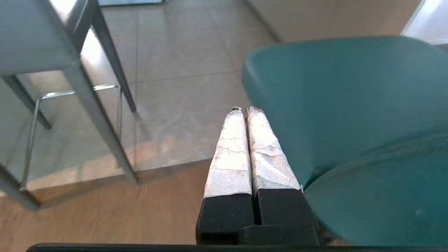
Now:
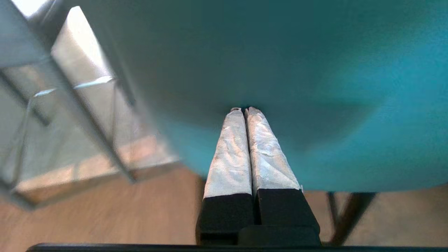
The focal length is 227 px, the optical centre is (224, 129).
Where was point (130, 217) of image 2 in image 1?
[135, 217]
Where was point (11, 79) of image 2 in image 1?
[21, 83]
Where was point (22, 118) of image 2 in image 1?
[27, 120]
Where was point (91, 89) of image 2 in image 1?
hidden
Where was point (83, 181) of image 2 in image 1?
[87, 183]
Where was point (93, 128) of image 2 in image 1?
[108, 130]
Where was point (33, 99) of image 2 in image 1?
[40, 102]
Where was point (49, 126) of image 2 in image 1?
[52, 129]
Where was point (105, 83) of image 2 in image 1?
[107, 89]
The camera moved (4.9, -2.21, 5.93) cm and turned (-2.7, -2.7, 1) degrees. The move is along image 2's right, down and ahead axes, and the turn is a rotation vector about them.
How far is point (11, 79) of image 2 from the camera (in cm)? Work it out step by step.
In image 1: (21, 83)
Lens distortion: small
Corrected for the turn = (21, 83) rotated by (2.7, 2.7, -1) degrees = (37, 77)
Disparity in x = 37 - 11 = 26 px
Pixels from centre = 37 - 224 = -187 px
Depth = (focal length * move right - pixels from centre * move ahead) / disparity = (227 * 4.9 - (-187) * 5.93) / 26 = (1112.3 - (-1108.91)) / 26 = 2221.21 / 26 = 85.4 cm
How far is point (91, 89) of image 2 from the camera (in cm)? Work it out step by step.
In image 1: hidden, so can't triangulate
Estimated depth ~ 122.1 cm
